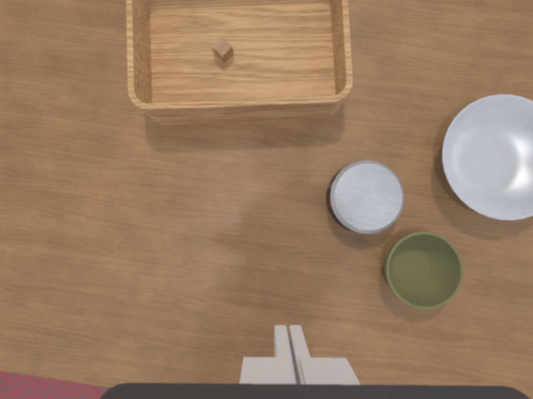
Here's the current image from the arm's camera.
Per the end effector's camera, does it need to go up or down to point at the can?
Up
Per the end effector's camera, does it need to go up or down to point at the bin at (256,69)?
Up
Per the end effector's camera, does it need to go up or down to point at the cube?
Up
Per the end effector's camera, does it need to go up or down to point at the bowl at (492,157)?
Up
Per the end effector's camera, does it need to go up or down to point at pixel (47,183)?
Up
Per the end effector's camera, does it need to go up or down to point at pixel (365,101)?
Up
